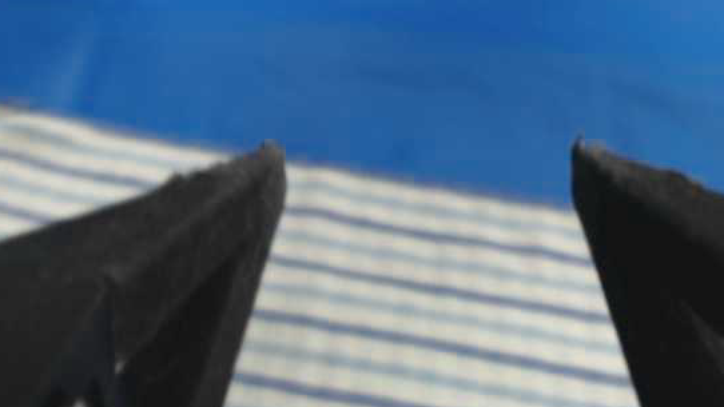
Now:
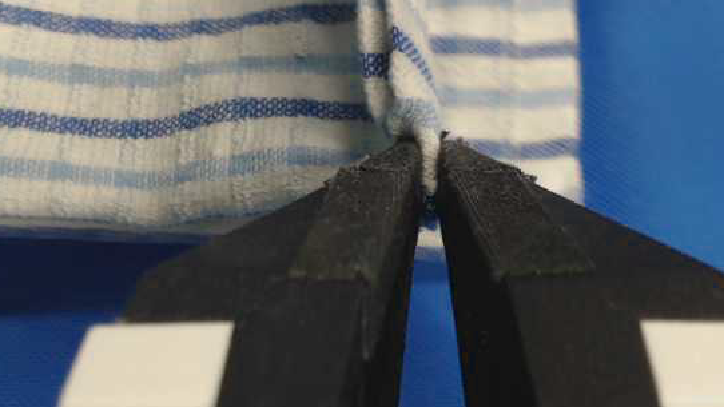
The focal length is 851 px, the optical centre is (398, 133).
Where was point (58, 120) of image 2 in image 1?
[345, 396]
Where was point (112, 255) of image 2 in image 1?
out of view
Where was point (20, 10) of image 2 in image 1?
[326, 324]
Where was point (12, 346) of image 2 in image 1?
out of view
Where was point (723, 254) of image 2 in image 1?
out of view
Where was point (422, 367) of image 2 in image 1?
out of view
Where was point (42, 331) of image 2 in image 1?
out of view
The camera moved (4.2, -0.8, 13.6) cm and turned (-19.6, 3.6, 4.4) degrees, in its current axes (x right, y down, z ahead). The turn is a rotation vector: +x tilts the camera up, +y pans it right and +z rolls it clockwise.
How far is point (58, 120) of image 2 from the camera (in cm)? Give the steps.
Match in image 1: (345, 396)
Lens distortion: small
With the camera's turn undone = (345, 396) rotated by (19.6, -3.6, -4.4) degrees = (303, 103)
Disparity in x = 303 - 58 = 245 px
Pixels from centre = 303 - 398 = -95 px
Depth = (focal length * move right - pixels from centre * move ahead) / disparity = (851 * 4.2 - (-95) * 13.6) / 245 = (3574.2 - (-1292)) / 245 = 4866.2 / 245 = 19.9 cm
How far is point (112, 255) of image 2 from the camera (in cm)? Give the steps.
Match in image 1: out of view, so can't triangulate
Estimated depth: about 19.8 cm
